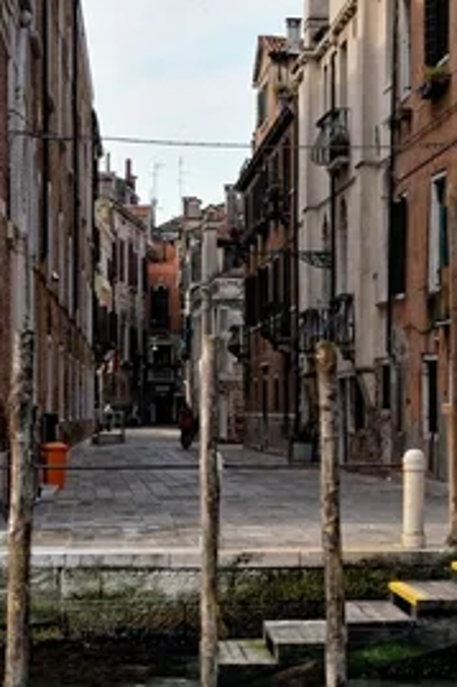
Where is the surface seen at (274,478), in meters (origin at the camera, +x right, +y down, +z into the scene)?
(0.69, 2.04, 24.01)

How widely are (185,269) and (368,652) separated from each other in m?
64.7

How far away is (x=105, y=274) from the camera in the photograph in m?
66.3

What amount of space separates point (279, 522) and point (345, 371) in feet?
41.5

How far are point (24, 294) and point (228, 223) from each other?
1541 inches

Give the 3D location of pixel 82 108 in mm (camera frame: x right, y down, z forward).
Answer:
(-3570, -5768, 39521)

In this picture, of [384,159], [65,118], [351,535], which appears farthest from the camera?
[65,118]

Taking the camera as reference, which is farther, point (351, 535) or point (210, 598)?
point (351, 535)

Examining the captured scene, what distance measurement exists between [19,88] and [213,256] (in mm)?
43573

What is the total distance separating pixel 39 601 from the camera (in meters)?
11.1

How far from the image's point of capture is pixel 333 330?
2711cm

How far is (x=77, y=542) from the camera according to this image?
12235 mm

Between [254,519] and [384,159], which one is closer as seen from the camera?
[254,519]

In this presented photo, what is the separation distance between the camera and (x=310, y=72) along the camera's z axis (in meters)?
32.0

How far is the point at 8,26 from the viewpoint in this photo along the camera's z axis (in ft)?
56.0

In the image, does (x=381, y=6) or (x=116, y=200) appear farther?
(x=116, y=200)

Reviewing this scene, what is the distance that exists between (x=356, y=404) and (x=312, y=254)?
4.28 meters

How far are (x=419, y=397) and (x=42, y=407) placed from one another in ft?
17.3

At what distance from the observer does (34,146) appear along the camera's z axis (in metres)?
20.4

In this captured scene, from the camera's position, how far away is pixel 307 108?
32.8 m

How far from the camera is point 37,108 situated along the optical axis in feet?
71.1

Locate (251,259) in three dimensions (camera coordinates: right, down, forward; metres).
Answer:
(0.64, -2.33, 44.29)

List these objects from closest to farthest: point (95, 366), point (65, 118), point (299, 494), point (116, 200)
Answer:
point (299, 494) < point (65, 118) < point (95, 366) < point (116, 200)
